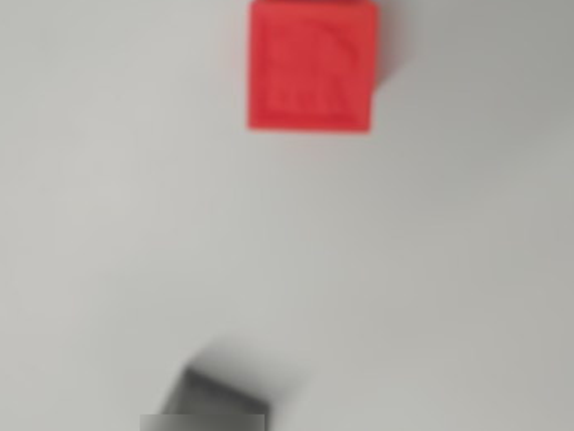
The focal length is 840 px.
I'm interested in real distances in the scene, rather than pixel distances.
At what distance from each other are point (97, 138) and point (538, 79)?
0.711ft

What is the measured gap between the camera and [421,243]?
1.413 feet

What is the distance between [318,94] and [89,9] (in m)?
0.12

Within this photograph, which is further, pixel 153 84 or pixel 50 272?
pixel 50 272

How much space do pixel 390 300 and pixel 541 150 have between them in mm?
108

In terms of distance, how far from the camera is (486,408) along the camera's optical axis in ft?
1.52

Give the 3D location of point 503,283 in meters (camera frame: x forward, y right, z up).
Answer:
(0.437, 0.112, -0.035)

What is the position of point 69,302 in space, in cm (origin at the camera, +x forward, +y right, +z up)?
(44.6, -11.4, -4.5)

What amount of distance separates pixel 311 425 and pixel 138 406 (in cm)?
9.5

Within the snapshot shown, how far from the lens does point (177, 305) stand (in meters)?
0.45

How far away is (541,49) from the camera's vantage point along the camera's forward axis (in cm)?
39.7

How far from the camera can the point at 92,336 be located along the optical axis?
453 mm

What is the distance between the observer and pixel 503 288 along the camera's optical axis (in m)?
0.44

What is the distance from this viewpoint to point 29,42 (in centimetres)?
40.1

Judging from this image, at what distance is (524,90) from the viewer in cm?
40.4

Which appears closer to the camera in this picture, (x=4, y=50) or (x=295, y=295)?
(x=4, y=50)

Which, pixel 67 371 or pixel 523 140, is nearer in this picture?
pixel 523 140

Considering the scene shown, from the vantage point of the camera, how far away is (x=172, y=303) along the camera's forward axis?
1.460 ft

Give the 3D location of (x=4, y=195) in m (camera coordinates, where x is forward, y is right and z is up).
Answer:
(0.428, -0.142, 0.010)

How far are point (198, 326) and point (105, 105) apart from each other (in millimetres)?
126

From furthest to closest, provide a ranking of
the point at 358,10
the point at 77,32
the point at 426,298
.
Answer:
the point at 426,298 > the point at 77,32 > the point at 358,10

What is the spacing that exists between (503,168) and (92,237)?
0.21 meters

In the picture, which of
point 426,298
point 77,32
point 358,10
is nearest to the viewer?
point 358,10
